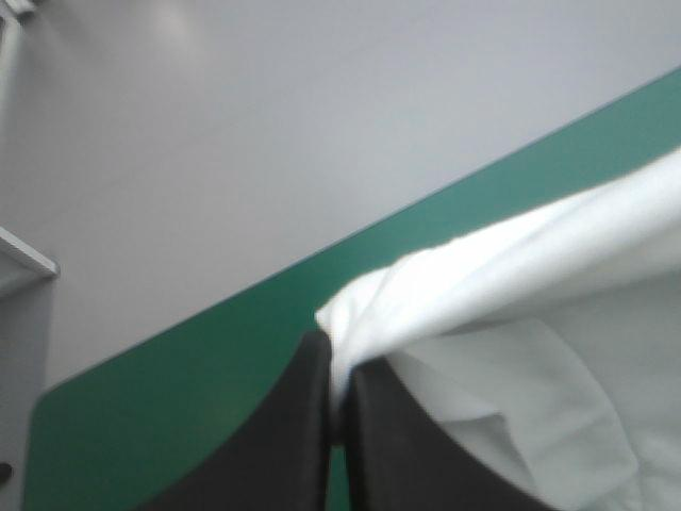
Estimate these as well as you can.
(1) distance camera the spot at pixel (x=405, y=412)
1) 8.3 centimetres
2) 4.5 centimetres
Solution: 1)
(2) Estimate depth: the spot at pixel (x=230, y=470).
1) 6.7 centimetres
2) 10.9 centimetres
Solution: 1)
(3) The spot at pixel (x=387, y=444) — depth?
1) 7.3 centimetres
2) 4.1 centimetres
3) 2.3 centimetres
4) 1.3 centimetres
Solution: 1)
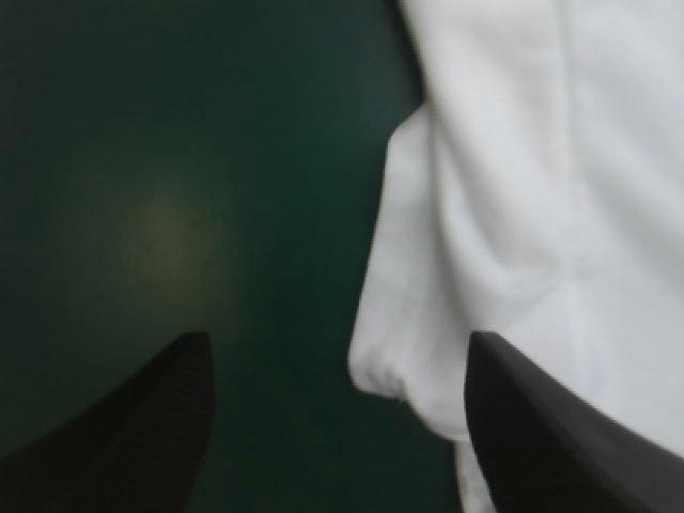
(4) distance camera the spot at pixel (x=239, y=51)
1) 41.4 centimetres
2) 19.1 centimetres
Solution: 2)
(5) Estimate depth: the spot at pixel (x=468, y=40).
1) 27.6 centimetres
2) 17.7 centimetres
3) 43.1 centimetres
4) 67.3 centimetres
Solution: 2)
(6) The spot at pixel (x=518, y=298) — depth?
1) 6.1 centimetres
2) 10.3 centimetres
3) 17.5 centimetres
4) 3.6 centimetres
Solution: 3)
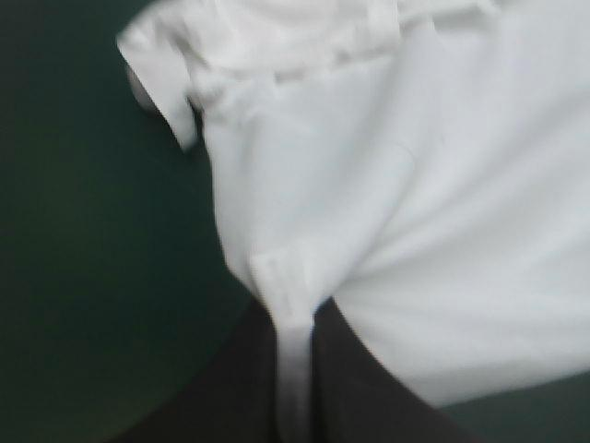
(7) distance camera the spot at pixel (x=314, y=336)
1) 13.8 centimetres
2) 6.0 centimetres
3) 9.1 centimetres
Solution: 3)
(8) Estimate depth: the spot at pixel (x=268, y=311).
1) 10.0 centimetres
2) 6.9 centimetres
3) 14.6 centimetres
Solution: 1)
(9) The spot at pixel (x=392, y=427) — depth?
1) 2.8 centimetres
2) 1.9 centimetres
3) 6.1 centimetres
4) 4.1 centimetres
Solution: 3)
